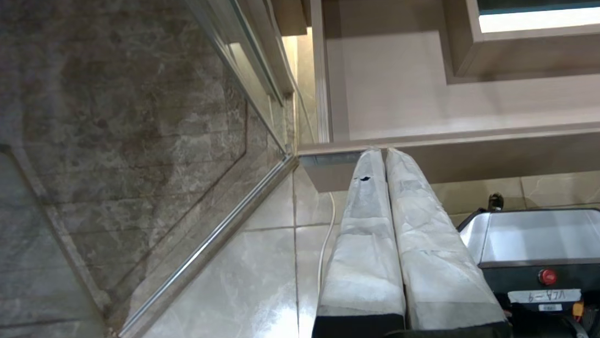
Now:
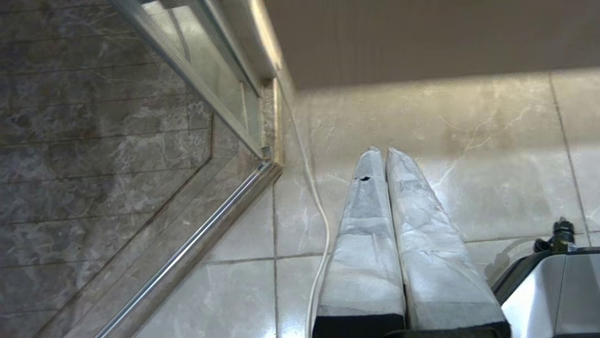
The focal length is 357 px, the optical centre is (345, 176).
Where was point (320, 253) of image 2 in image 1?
[328, 223]
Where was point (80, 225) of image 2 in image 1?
[149, 202]
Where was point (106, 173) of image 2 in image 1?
[167, 163]
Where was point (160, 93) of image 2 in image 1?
[206, 102]
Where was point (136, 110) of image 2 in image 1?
[188, 116]
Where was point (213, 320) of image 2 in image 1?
[250, 271]
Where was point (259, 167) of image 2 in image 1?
[283, 159]
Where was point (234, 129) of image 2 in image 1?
[271, 131]
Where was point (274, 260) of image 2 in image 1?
[294, 228]
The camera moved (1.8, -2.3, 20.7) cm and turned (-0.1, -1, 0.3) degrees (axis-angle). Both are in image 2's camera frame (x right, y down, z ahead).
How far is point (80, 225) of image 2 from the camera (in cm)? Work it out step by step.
In image 1: (149, 202)
Lens distortion: small
Without the rotation = (149, 202) rotated by (0.1, 1, -0.3) degrees = (157, 202)
Parallax in x = 157 - 80 = 77 px
Pixels from centre = 157 - 345 = -188 px
Depth = (focal length × move right - pixels from centre × move ahead) / parallax = (357 × 1.8 - (-188) × 20.7) / 77 = (642.6 - (-3891.6)) / 77 = 4534.2 / 77 = 58.9 cm
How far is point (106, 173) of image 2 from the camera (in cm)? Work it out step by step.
In image 1: (167, 163)
Lens distortion: small
Without the rotation = (167, 163) rotated by (0.1, 1, -0.3) degrees = (175, 163)
Parallax in x = 175 - 106 = 69 px
Pixels from centre = 175 - 345 = -170 px
Depth = (focal length × move right - pixels from centre × move ahead) / parallax = (357 × 1.8 - (-170) × 20.7) / 69 = (642.6 - (-3519)) / 69 = 4161.6 / 69 = 60.3 cm
